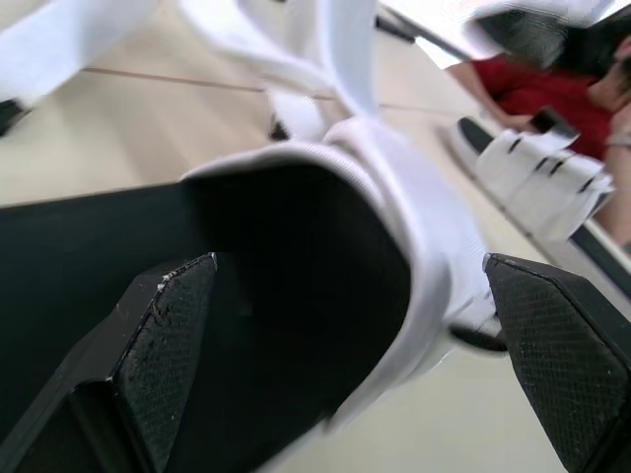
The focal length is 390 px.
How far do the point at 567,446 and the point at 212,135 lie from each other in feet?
0.62

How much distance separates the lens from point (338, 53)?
0.522 feet

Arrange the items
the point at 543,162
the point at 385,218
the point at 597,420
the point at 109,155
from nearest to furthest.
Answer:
the point at 597,420
the point at 385,218
the point at 109,155
the point at 543,162

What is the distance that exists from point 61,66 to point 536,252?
1.220 feet

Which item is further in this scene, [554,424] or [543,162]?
[543,162]

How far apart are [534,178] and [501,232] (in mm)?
59

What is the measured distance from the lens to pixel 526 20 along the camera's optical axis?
198 millimetres

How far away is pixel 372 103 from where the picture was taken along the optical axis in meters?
0.17

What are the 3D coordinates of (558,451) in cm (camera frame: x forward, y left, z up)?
(6.9, -4.4, -3.8)

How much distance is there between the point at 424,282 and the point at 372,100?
11.2 centimetres

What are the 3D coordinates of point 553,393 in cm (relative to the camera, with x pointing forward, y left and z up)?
(7.2, -4.4, -2.9)

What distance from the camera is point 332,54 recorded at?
0.512 feet

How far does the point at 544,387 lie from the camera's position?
2.93 inches

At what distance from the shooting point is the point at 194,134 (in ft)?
0.64

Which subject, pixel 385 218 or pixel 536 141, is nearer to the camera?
pixel 385 218

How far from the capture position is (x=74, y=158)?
0.14m

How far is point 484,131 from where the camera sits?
40.7 cm

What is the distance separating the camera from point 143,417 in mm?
62

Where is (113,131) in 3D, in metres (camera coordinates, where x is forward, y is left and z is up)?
(0.164, 0.087, 0.046)

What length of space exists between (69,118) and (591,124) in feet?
3.50

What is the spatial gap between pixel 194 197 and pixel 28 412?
9.5 centimetres

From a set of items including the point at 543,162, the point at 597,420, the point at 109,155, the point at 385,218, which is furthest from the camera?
the point at 543,162
